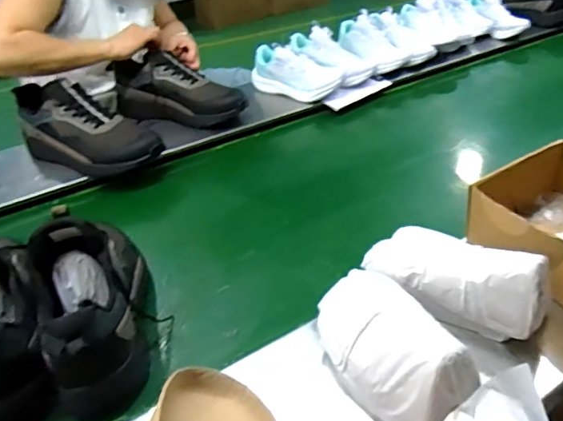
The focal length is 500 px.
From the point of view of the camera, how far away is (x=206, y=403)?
1.746 ft

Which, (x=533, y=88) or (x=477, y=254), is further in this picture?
(x=533, y=88)

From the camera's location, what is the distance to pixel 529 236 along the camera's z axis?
0.592 metres

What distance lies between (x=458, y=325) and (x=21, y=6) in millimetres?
931

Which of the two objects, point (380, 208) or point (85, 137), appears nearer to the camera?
point (380, 208)

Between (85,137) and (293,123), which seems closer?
(85,137)

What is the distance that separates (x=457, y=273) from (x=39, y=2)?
90.7 cm

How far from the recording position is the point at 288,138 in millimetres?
1104

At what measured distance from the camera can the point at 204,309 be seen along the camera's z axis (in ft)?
2.382

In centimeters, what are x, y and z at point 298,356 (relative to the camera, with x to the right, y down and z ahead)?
(2.3, 17.4, 61.5)

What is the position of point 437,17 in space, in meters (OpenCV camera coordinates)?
(0.444, -0.551, 1.336)

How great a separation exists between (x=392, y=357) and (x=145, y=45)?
0.863m

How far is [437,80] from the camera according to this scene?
1224 millimetres

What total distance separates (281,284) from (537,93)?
0.990 meters

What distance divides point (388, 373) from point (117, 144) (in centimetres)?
67.2

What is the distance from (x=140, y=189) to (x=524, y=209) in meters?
0.700

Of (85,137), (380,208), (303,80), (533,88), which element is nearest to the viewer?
(380,208)

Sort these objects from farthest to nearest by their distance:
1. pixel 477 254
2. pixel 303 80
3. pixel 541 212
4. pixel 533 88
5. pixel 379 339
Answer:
1. pixel 533 88
2. pixel 303 80
3. pixel 541 212
4. pixel 477 254
5. pixel 379 339

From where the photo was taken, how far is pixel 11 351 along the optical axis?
0.589 meters

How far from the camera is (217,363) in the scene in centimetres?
64.6

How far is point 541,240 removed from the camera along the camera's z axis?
0.581 m

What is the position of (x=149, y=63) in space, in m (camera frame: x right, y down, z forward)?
(-0.281, -0.318, 1.079)

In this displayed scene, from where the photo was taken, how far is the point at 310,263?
771 millimetres
